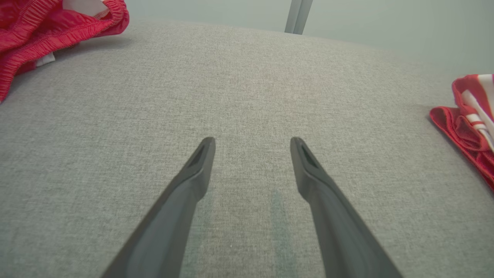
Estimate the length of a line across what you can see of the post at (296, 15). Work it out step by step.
Real size: about 6.9 cm
Edge pixels: (288, 13), (307, 18)
Size in pixels = sqrt((307 - 288)^2 + (18 - 13)^2) = 20 px
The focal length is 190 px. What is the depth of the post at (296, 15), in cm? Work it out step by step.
Depth = focal length * real size / size in pixels = 190 * 6.9 / 20 = 65.5 cm
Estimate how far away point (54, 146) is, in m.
0.14
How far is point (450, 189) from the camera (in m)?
0.15
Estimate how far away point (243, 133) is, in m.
0.16
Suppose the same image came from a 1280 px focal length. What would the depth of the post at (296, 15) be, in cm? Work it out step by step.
Depth = focal length * real size / size in pixels = 1280 * 6.9 / 20 = 441.6 cm
